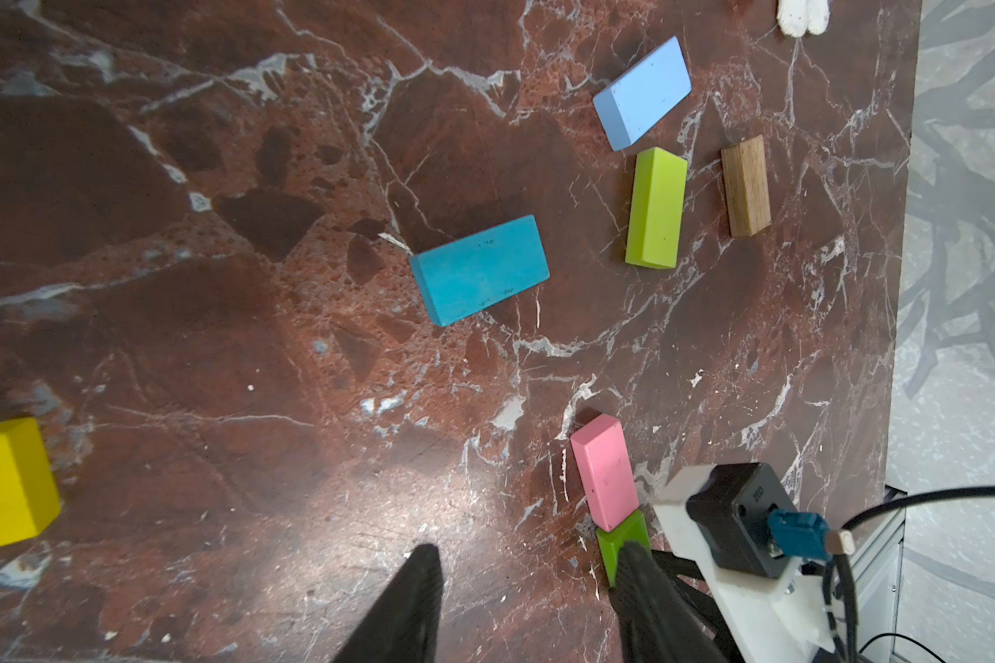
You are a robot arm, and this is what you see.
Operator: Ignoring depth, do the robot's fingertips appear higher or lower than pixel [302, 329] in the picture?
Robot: The robot's fingertips are lower in the picture.
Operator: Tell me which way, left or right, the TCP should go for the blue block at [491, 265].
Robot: Should be left.
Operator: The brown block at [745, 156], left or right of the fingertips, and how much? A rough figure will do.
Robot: Should be 15 cm to the right.
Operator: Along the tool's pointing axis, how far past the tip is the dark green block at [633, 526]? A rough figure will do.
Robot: Close to 11 cm.
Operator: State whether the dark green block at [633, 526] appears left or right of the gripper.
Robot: The dark green block at [633, 526]? right.
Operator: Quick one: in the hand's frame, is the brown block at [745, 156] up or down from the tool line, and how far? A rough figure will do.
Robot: The up/down offset of the brown block at [745, 156] from the tool axis, in the gripper's own frame, is 8 cm up.
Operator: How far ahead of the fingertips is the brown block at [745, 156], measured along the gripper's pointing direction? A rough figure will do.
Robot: 23 cm forward.
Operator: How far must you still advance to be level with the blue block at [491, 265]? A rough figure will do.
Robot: About 11 cm along the axis.
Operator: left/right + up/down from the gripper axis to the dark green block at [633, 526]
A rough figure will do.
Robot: You'd move 7 cm to the right and 12 cm down.
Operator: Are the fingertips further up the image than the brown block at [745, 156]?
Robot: No.
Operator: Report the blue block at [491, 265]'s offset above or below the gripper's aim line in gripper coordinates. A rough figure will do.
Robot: The up/down offset of the blue block at [491, 265] from the tool axis, in the gripper's frame, is 4 cm up.
